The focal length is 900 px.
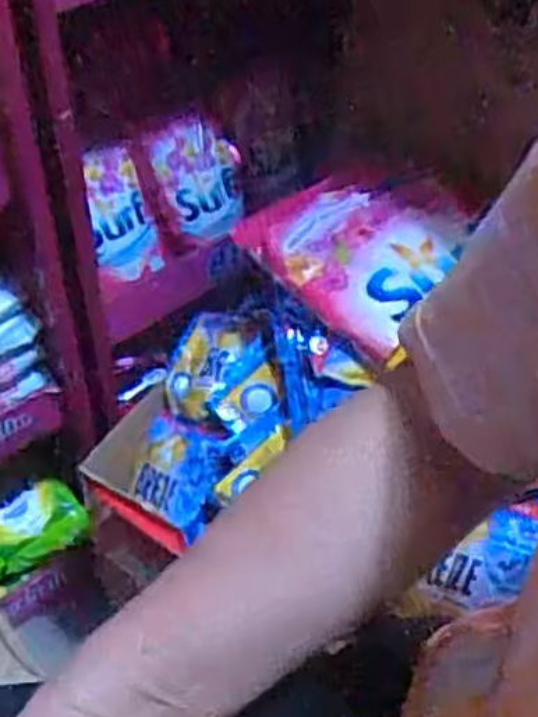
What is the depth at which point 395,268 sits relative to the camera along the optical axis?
63.1 centimetres

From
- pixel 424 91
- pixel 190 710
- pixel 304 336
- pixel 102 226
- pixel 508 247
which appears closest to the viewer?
pixel 508 247

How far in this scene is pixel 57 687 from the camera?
35.0 cm

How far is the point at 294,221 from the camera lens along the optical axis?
2.201 feet

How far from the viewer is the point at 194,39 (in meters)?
0.74

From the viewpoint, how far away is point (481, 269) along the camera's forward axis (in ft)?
1.07

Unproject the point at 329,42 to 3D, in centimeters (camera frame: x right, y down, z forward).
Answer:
(4.9, -25.0, 74.1)

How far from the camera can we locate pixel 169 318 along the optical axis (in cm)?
84.1

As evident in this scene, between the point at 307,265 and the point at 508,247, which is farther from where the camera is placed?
the point at 307,265

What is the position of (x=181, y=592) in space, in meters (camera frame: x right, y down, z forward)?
(-0.036, 0.096, 0.364)

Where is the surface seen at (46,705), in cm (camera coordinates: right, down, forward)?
(-8.8, 13.7, 34.8)

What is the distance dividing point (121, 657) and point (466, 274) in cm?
20.1

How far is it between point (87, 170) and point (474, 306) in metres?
0.48

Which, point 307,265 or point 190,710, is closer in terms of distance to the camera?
point 190,710

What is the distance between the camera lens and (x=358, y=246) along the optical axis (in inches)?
25.54

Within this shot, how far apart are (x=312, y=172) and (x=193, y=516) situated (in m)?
0.37

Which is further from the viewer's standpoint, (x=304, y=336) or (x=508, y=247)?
(x=304, y=336)

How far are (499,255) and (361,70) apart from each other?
499mm

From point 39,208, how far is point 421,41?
1.115 ft

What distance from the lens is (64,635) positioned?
2.792ft

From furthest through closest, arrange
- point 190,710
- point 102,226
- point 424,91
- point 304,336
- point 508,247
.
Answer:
point 424,91 → point 102,226 → point 304,336 → point 190,710 → point 508,247

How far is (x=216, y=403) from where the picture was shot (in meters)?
0.68
